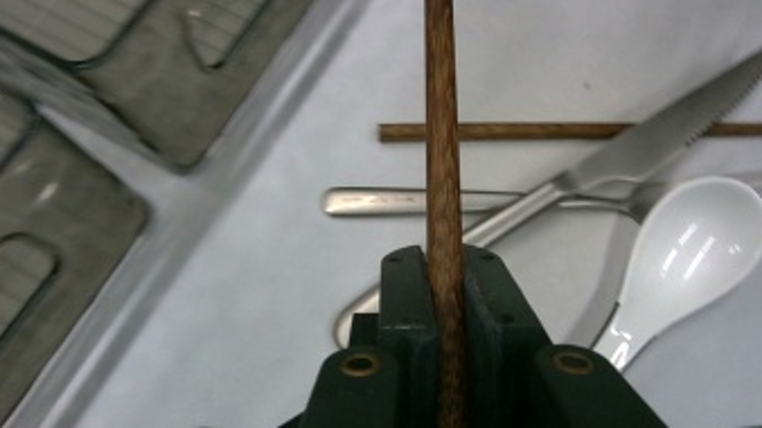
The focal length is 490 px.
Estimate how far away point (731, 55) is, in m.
0.23
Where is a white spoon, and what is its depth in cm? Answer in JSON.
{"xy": [704, 235], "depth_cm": 19.1}
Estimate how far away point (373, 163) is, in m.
0.21
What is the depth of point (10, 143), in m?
0.13
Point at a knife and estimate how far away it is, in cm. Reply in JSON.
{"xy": [641, 152], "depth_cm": 20.1}
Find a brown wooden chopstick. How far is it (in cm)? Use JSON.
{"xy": [395, 131], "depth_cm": 21.4}
